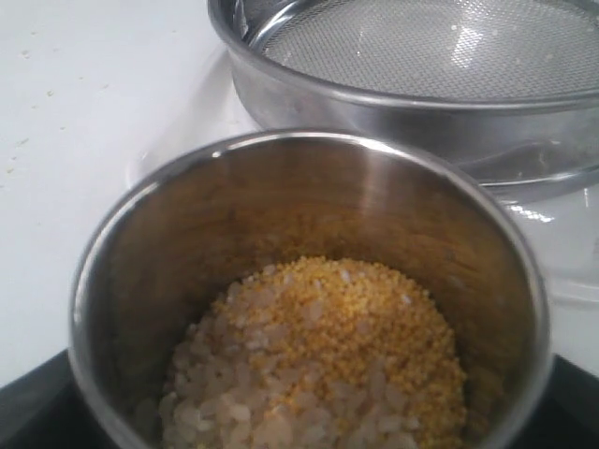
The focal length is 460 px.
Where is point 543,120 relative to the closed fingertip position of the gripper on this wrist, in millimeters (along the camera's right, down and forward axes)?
(73, -57, 22)

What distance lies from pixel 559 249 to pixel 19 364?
0.599 feet

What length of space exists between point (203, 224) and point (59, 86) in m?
0.190

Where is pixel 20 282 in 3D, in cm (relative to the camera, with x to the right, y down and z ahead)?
(-9.9, 2.8, 16.5)

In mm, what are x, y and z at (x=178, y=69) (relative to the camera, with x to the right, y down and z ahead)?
(-66, -74, 256)

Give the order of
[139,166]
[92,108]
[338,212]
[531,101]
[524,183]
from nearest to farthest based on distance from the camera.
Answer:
[338,212], [531,101], [524,183], [139,166], [92,108]

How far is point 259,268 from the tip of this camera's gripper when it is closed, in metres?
0.019

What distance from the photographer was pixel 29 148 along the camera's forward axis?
0.216 meters

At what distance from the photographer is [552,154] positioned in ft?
0.511

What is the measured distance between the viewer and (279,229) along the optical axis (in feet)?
0.392

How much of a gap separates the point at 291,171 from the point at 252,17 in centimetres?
16.7

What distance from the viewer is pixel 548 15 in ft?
0.820

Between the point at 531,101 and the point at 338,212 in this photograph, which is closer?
the point at 338,212

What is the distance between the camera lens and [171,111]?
0.754 ft

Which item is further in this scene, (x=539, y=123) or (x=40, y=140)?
(x=40, y=140)

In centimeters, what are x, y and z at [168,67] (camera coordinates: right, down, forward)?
(-7.2, -7.6, 25.8)

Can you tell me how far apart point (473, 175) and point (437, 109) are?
0.037 metres

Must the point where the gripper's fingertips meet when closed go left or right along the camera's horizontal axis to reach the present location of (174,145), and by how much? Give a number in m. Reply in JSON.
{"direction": "left", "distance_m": 0.058}

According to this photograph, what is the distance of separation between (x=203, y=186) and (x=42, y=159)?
0.476ft

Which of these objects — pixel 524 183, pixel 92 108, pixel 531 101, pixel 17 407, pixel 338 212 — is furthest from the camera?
pixel 92 108

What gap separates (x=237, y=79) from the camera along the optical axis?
7.51 inches

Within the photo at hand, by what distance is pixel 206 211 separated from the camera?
0.350 feet

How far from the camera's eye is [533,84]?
0.221 m

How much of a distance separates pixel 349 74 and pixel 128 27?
15.0 centimetres

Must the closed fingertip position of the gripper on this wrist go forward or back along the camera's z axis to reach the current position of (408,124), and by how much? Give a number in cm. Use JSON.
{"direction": "forward", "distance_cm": 2.4}

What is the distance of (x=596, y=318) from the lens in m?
0.147

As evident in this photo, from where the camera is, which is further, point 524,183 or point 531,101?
point 524,183
